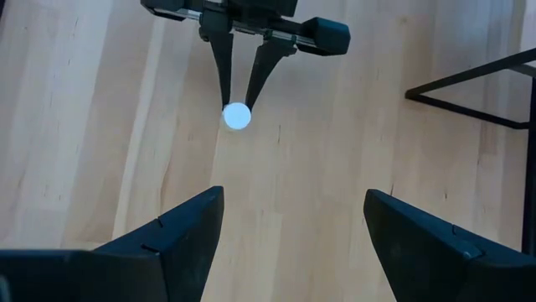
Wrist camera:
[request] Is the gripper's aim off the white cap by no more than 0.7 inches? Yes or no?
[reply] no
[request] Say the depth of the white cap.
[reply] 10.5 inches
